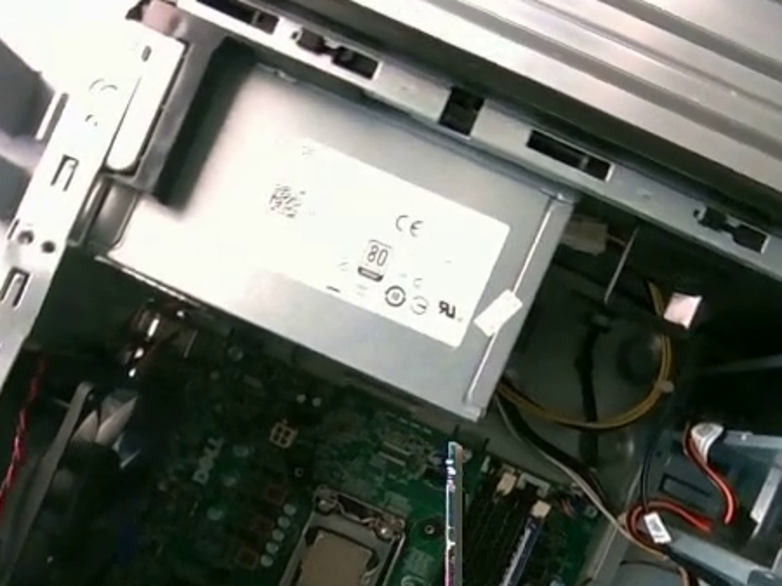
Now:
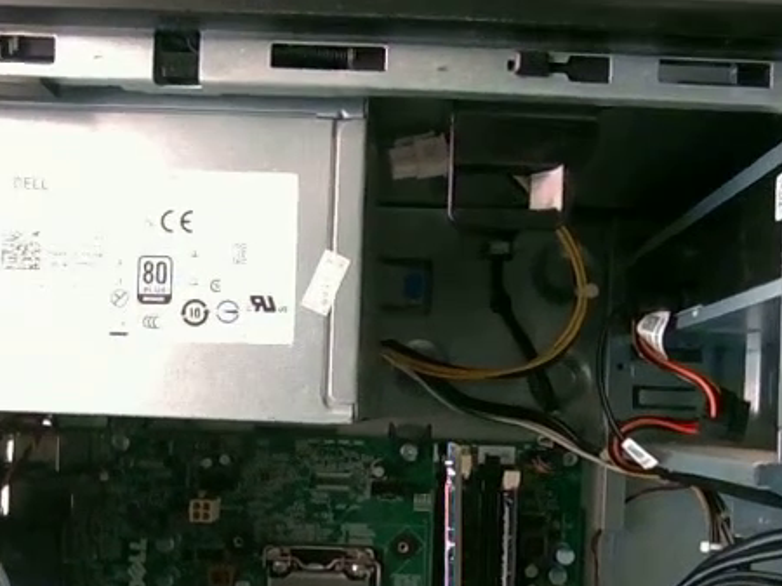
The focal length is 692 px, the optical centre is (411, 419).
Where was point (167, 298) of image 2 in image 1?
[379, 277]
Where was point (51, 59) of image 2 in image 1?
[369, 76]
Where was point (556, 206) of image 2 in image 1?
[685, 323]
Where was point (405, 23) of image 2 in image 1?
[633, 155]
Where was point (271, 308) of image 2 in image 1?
[452, 315]
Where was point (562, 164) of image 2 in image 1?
[701, 295]
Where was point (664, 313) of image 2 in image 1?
[718, 427]
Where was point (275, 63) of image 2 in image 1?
[529, 144]
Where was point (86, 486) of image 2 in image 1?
[197, 377]
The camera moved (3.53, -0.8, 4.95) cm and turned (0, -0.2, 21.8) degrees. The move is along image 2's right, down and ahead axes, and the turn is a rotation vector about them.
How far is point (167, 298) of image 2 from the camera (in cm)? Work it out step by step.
Match in image 1: (379, 277)
Lens distortion: small
Corrected for the turn = (379, 277) rotated by (0, 0.2, -21.8) degrees = (331, 299)
Disparity in x = 331 - 167 = 164 px
Pixels from centre = 331 - 411 = -80 px
Depth = (focal length * move right - pixels from centre * move ahead) / disparity = (692 * 3.53 - (-80) * 4.95) / 164 = (2442.76 - (-396)) / 164 = 2838.76 / 164 = 17.3 cm
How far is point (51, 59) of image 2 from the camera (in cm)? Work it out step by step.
Match in image 1: (369, 76)
Lens distortion: small
Corrected for the turn = (369, 76) rotated by (0, 0.2, -21.8) degrees = (247, 116)
Disparity in x = 247 - 51 = 196 px
Pixels from centre = 247 - 411 = -164 px
Depth = (focal length * move right - pixels from centre * move ahead) / disparity = (692 * 3.53 - (-164) * 4.95) / 196 = (2442.76 - (-811.8)) / 196 = 3254.56 / 196 = 16.6 cm
